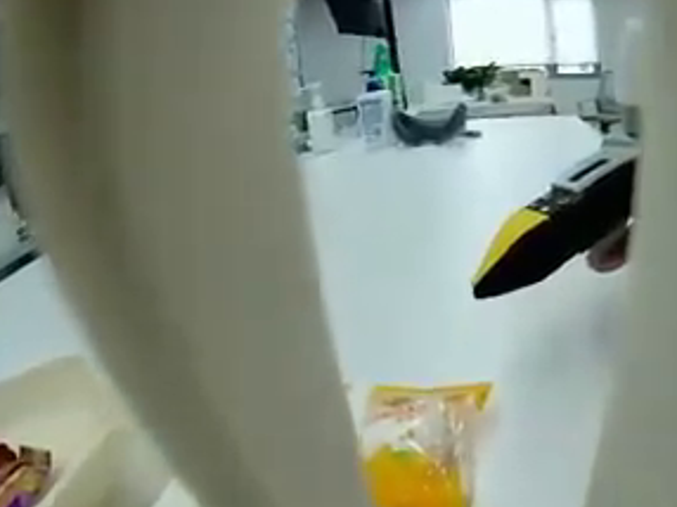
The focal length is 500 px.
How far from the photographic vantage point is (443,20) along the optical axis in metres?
4.433

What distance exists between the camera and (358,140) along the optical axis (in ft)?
4.551

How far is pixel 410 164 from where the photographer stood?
0.834 metres

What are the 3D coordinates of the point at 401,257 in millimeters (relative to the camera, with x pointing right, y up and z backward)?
(49, -3, -392)

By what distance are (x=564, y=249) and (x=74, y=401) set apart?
27.2 cm

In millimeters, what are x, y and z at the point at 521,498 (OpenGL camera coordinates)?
(57, -79, -140)

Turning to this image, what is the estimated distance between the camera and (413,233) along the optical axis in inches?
17.53

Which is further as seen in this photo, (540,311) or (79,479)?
(540,311)

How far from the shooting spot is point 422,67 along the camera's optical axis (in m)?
4.568

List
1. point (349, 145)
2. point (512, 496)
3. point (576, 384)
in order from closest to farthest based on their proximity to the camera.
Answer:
point (512, 496) → point (576, 384) → point (349, 145)

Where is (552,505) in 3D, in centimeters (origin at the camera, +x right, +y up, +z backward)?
(6.6, -8.0, -13.4)

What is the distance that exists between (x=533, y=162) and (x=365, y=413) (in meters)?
0.616

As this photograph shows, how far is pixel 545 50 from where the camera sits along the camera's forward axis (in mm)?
4224

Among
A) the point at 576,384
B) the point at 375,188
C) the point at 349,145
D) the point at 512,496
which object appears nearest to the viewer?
the point at 512,496

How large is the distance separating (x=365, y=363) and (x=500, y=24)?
4848 mm

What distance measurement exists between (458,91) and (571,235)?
11.385ft

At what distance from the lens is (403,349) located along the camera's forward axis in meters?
0.252

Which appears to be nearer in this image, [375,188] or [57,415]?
[57,415]

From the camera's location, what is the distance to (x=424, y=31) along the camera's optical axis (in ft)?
14.751

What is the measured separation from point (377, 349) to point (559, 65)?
4.797m

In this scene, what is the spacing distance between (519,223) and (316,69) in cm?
444.6

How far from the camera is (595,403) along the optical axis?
0.176 meters

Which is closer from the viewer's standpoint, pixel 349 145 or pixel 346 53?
pixel 349 145
